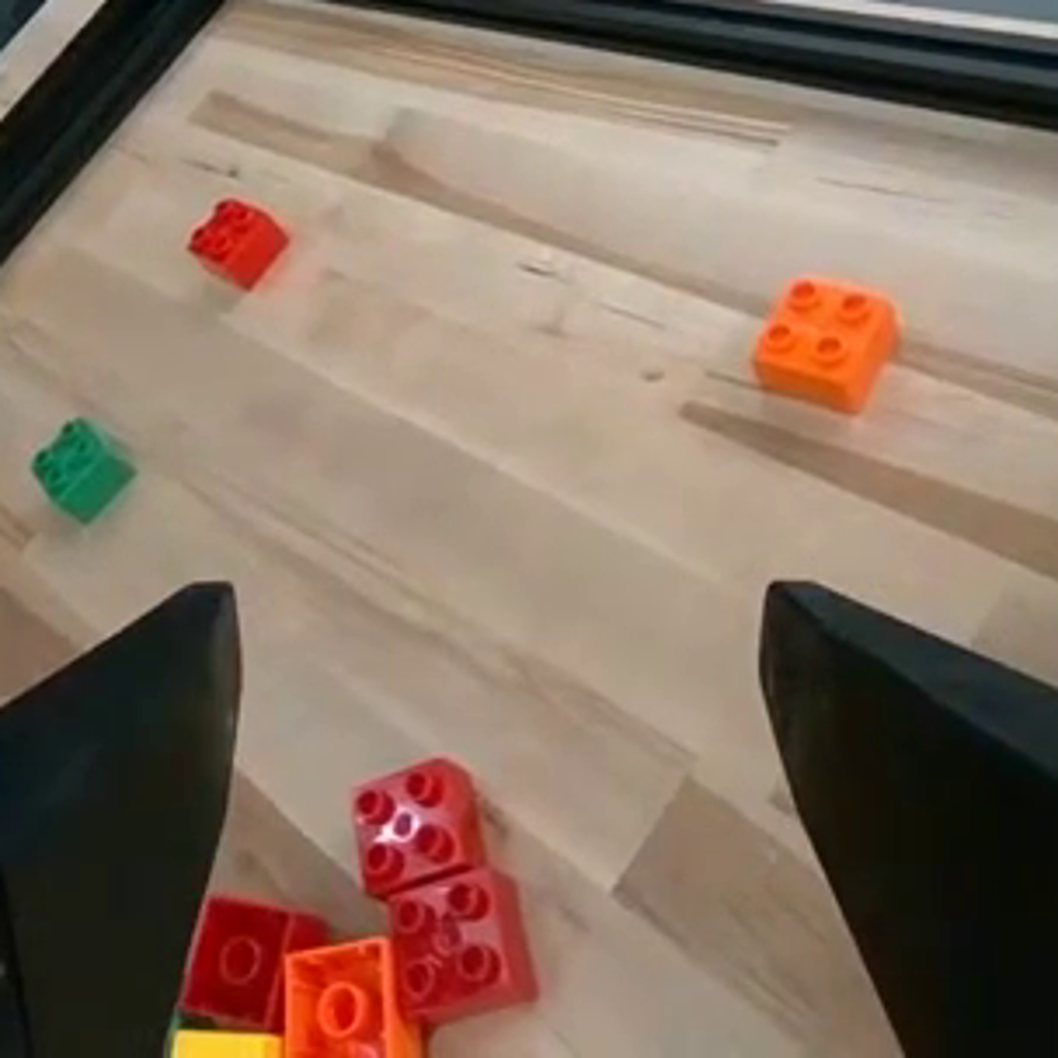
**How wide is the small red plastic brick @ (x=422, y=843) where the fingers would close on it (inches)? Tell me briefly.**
The real-world width of the small red plastic brick @ (x=422, y=843) is close to 1.5 inches.

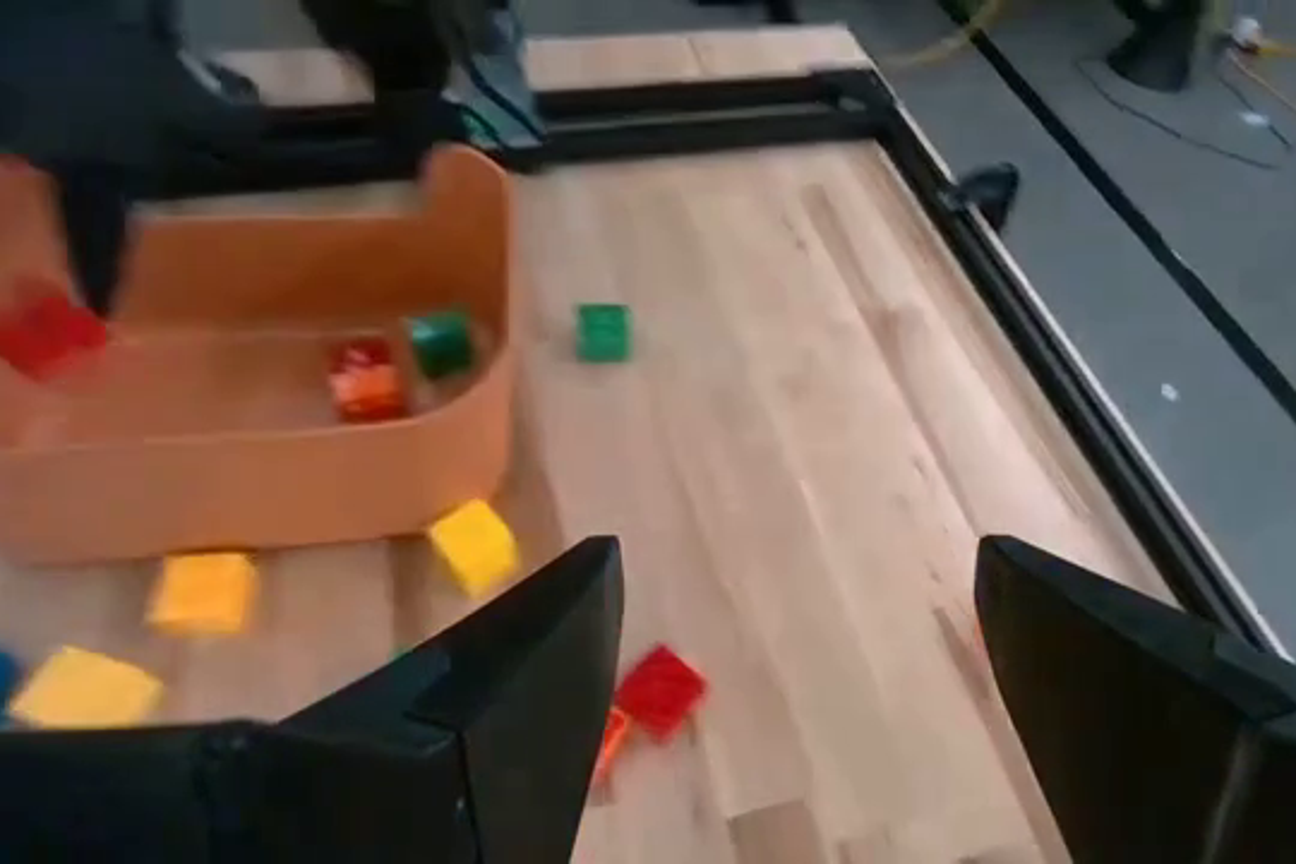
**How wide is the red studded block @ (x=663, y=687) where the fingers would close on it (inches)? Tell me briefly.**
The real-world width of the red studded block @ (x=663, y=687) is close to 1.2 inches.

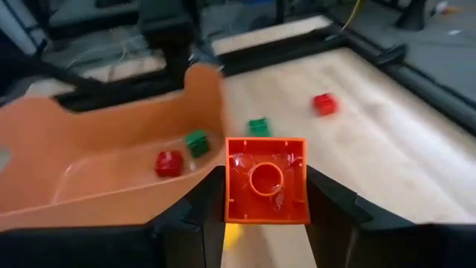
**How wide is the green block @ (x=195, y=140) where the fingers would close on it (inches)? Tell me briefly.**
The real-world width of the green block @ (x=195, y=140) is close to 1.1 inches.

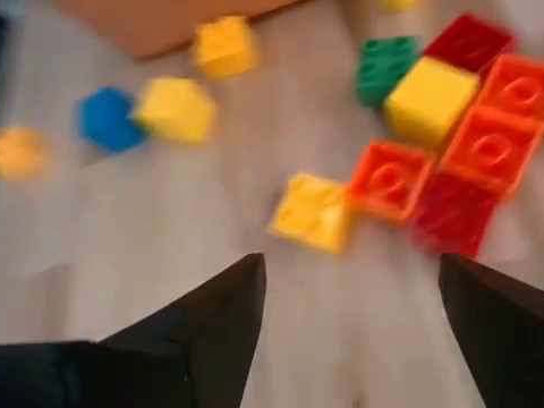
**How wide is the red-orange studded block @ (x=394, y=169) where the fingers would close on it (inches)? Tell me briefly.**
The real-world width of the red-orange studded block @ (x=394, y=169) is close to 1.2 inches.

